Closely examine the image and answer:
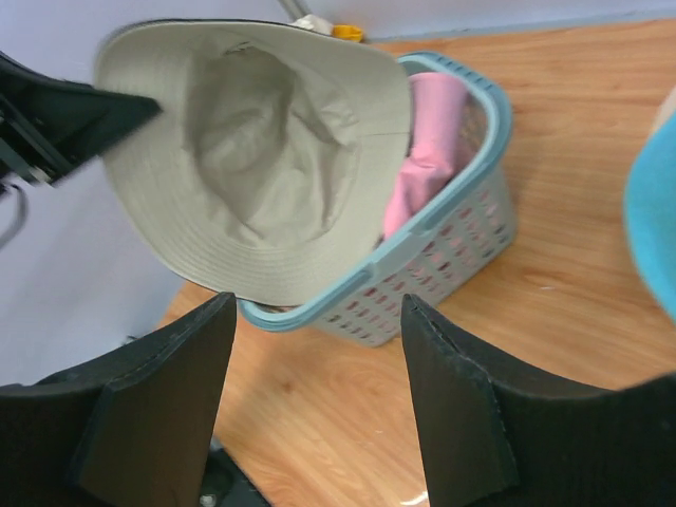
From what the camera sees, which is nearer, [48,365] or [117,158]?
[117,158]

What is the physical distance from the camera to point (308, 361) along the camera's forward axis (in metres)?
0.54

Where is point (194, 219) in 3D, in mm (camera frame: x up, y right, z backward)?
(29, -128, -376)

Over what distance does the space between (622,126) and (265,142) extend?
0.38 metres

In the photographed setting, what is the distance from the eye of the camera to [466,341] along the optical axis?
3.86 inches

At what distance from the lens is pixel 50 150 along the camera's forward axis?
0.935ft

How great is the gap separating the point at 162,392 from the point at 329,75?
324mm

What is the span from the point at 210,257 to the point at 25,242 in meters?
0.45

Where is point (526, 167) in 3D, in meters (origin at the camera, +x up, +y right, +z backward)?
(0.099, 0.226, -0.483)

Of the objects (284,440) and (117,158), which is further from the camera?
(284,440)

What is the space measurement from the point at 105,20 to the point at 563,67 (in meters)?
0.66

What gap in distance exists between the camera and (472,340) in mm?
99

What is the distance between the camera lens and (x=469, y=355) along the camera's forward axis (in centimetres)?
8.9

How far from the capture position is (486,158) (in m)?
0.31

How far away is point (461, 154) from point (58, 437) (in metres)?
0.33

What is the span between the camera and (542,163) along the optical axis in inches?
18.63

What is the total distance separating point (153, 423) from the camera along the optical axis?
0.08 m

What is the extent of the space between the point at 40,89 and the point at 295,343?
397 millimetres

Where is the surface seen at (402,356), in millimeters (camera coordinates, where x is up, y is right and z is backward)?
(-120, 77, -466)

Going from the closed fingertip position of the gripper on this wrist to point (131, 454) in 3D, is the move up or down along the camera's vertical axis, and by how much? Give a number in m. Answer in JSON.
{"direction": "down", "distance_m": 0.017}

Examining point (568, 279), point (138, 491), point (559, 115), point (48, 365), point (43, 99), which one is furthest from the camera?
point (48, 365)

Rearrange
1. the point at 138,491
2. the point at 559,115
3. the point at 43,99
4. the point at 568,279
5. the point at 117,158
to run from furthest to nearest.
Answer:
1. the point at 559,115
2. the point at 568,279
3. the point at 117,158
4. the point at 43,99
5. the point at 138,491

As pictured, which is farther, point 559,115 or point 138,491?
point 559,115

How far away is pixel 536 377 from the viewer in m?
0.08

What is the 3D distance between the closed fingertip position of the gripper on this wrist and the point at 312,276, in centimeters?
24.7

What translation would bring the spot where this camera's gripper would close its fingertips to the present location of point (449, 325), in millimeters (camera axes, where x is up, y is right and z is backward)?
(-1, 37, 39)

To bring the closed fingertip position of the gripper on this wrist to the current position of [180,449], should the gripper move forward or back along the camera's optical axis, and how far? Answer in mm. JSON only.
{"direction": "back", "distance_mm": 53}
